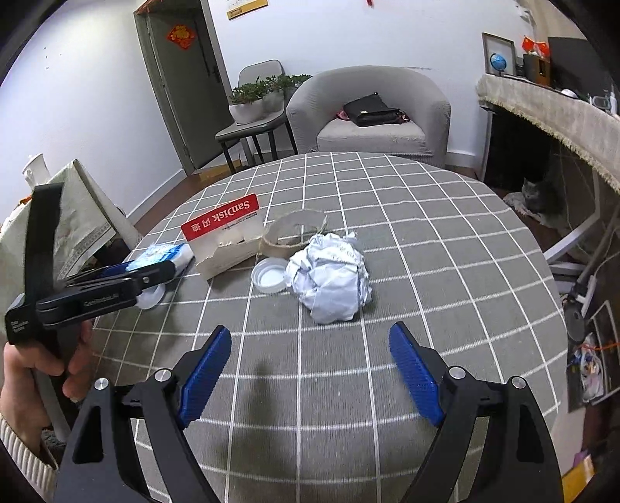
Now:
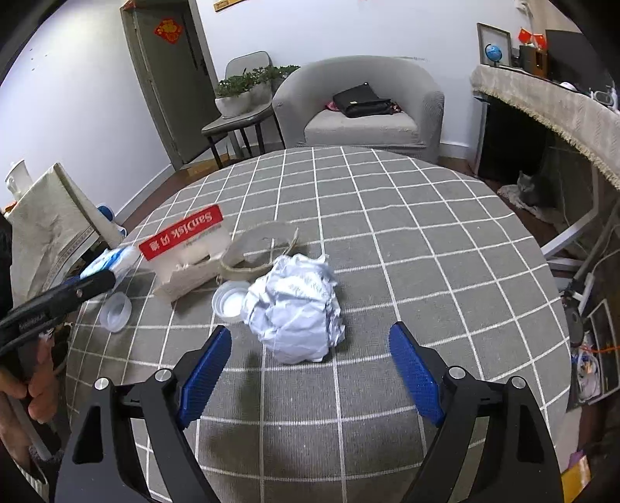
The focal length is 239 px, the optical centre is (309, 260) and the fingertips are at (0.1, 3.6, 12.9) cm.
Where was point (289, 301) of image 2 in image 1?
[328, 265]
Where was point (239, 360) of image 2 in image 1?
[277, 323]
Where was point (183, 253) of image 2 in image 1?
[220, 237]
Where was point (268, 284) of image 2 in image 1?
[309, 253]
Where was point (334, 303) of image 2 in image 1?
[364, 269]
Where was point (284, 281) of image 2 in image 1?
[322, 251]
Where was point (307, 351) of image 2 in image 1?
[341, 308]
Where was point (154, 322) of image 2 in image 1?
[190, 298]
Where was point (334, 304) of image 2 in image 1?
[363, 269]
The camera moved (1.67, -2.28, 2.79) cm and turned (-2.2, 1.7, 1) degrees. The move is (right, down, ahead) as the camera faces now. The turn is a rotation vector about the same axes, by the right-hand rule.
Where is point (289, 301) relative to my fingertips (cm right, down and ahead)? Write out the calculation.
In image 1: (328, 265)
Lens distortion: small
Without the rotation = (328, 265) rotated by (2.2, -1.7, -1) degrees = (321, 256)
Parallax in y = 256 - 301 = -45 px
Pixels from centre = 256 - 260 = -4 px
Depth = (focal length · move down - pixels from centre · move ahead) / parallax = (239 · (-2.28) - (-4) · 2.79) / (-45) = (-544.92 - (-11.16)) / (-45) = -533.76 / (-45) = 11.9 cm
Right of the camera = (x - centre x) · depth / focal length = (289 - 309) · 11.9 / 239 = -1.0 cm
Down from the camera = (y - centre y) · depth / focal length = (301 - 260) · 11.9 / 239 = 2.0 cm
Offset = (right, down, depth) - fingertips = (-1.0, 2.0, 11.9) - (0.1, 3.6, 12.9) = (-1.1, -1.6, -1.0) cm
If I closed now, would that point be between the fingertips? maybe
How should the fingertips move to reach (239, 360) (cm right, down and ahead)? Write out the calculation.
In image 1: (277, 323)
Lens distortion: too large to triangulate
Depth ≈ 13.1 cm
Right of the camera ≈ -4.3 cm
Down from the camera ≈ 6.0 cm
Offset = (right, down, depth) - fingertips = (-4.3, 6.0, 13.1) - (0.1, 3.6, 12.9) = (-4.4, 2.4, 0.2) cm
If I closed now, would that point be between the fingertips? no
